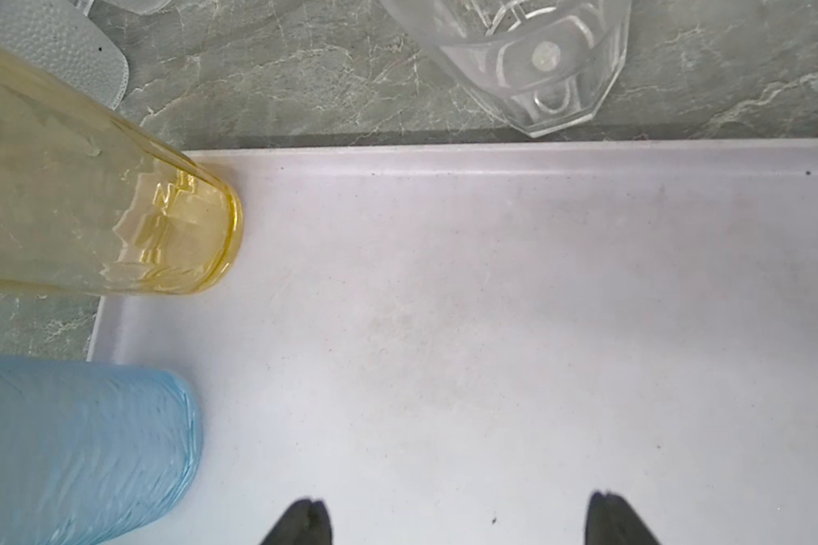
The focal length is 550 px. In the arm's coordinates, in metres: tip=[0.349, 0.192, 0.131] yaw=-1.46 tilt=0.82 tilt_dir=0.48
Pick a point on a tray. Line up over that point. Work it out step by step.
Tray: at (761, 335)
Where the gripper would land: (568, 447)
Error right in the picture ≈ 0.069 m
Error up in the picture ≈ 0.036 m
Picture right, in the arm's axes = (cos(yaw), sin(yaw)) = (cos(-1.46), sin(-1.46)) = (0.111, -0.994)
Picture up, in the arm's axes = (-sin(yaw), cos(yaw)) = (0.994, 0.111)
Move = error right × picture right + error up × picture up = 0.069 × (0.111, -0.994) + 0.036 × (0.994, 0.111) = (0.043, -0.065) m
Goal = tip + move = (0.349, 0.192) + (0.043, -0.065) = (0.392, 0.127) m
Length of the move = √(0.043² + (-0.065)²) = 0.078 m
Lined up before moving (within 0.02 m)? 0.078 ≥ 0.02, so no
